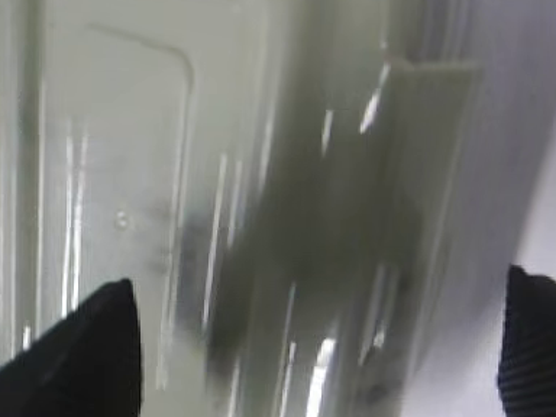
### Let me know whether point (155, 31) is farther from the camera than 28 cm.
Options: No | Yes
No

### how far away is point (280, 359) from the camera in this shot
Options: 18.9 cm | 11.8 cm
11.8 cm

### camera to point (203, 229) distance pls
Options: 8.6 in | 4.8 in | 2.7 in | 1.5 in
4.8 in

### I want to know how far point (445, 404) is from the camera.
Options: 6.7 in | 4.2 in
6.7 in

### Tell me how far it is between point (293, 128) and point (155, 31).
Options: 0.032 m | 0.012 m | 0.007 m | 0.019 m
0.032 m

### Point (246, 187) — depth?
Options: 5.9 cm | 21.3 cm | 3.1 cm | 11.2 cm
11.2 cm

